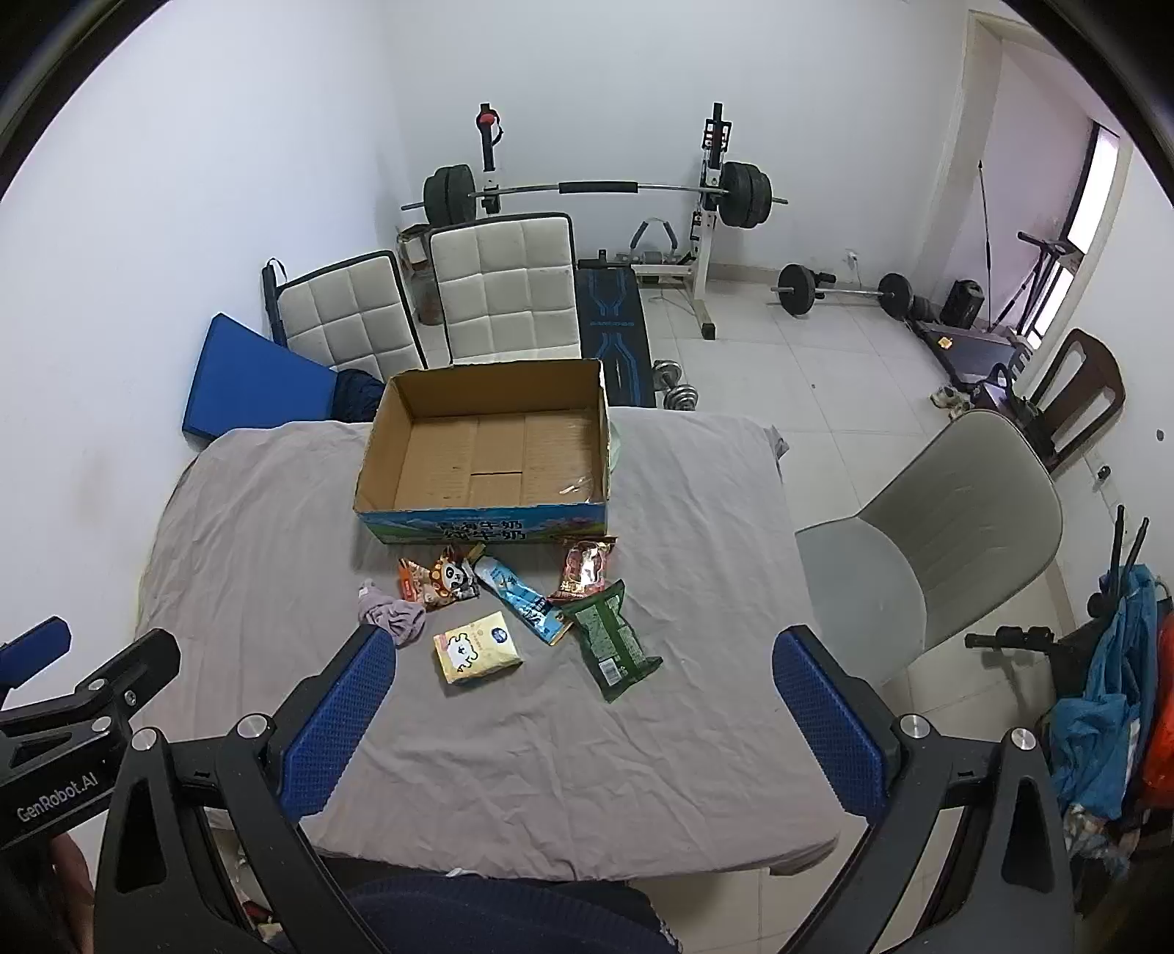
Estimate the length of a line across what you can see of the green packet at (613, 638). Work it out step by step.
Real size ≈ 6.9 cm
Edge pixels: (582, 654), (632, 629)
Size in pixels = √((632 − 582)² + (654 − 629)²) = 56 px
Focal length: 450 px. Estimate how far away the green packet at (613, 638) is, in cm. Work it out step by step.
Depth = focal length × real size ÷ size in pixels = 450 × 6.9 ÷ 56 = 55.4 cm
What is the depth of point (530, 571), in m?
0.595
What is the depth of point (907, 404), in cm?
190.4
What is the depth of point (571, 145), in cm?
169.1
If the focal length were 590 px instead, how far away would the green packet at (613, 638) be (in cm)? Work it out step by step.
Depth = focal length × real size ÷ size in pixels = 590 × 6.9 ÷ 56 = 72.7 cm
